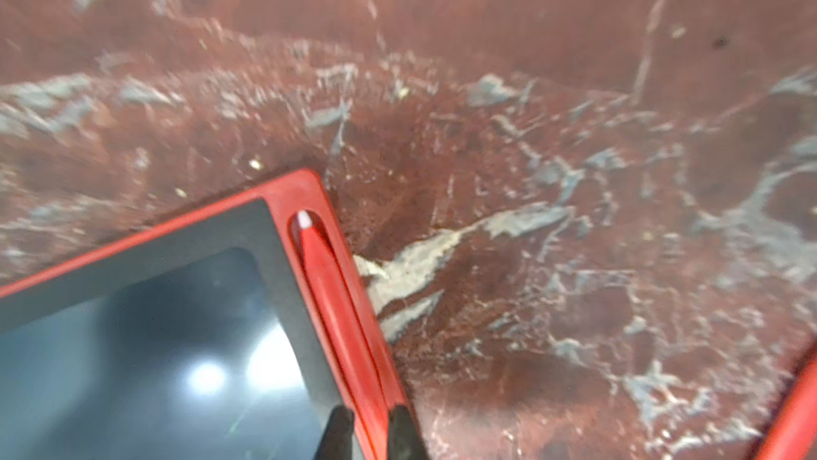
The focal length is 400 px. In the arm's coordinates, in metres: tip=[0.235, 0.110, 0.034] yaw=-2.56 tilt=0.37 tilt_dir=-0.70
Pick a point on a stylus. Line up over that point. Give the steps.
Stylus: at (330, 302)
Going straight down, the gripper lands at: (376, 386)
Offset right in the image ≈ -0.012 m
Offset up in the image ≈ 0.022 m
Image right, in the arm's axes = (cos(yaw), sin(yaw)) = (cos(-2.56), sin(-2.56)) = (-0.836, -0.549)
Image up, in the arm's axes = (-sin(yaw), cos(yaw)) = (0.549, -0.836)
Move = offset right × image right + offset up × image up = -0.012 × (-0.836, -0.549) + 0.022 × (0.549, -0.836) = (0.022, -0.012) m
Goal = tip + move = (0.235, 0.110) + (0.022, -0.012) = (0.257, 0.098) m
Length of the move = √(0.022² + (-0.012)²) = 0.025 m
Lined up to begin with (within 0.02 m)? 0.025 ≥ 0.02, so no
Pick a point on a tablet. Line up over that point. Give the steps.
Tablet: at (83, 389)
Going straight down, the gripper lands at: (376, 386)
Offset right in the image ≈ -0.089 m
Offset up in the image ≈ -0.008 m
Image right, in the arm's axes = (cos(yaw), sin(yaw)) = (cos(-2.56), sin(-2.56)) = (-0.836, -0.549)
Image up, in the arm's axes = (-sin(yaw), cos(yaw)) = (0.549, -0.836)
Move = offset right × image right + offset up × image up = -0.089 × (-0.836, -0.549) + (-0.008) × (0.549, -0.836) = (0.070, 0.056) m
Goal = tip + move = (0.235, 0.110) + (0.070, 0.056) = (0.305, 0.166) m
Length of the move = √(0.070² + 0.056²) = 0.090 m
Lined up to begin with (within 0.02 m)? 0.090 ≥ 0.02, so no
